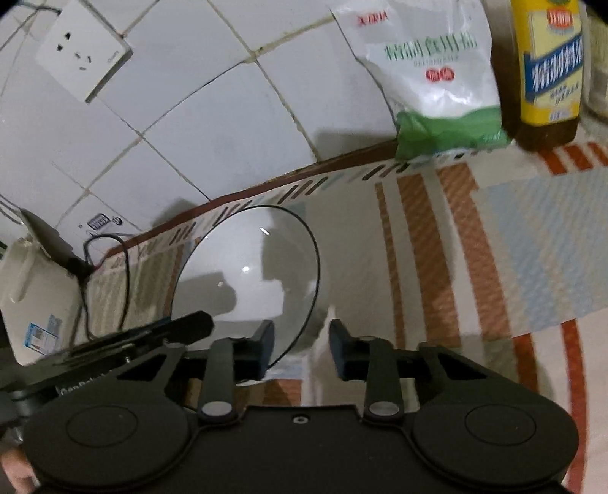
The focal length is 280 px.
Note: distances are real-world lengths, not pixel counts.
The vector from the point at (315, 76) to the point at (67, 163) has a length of 33.1cm.
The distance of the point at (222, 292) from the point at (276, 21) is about 21.4cm.
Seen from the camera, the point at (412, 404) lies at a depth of 13.2cm.
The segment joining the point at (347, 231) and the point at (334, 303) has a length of 5.9cm.
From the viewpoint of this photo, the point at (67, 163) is 26.6cm away.
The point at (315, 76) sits 20.2cm from the camera.
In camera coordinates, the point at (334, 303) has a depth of 19.8cm.
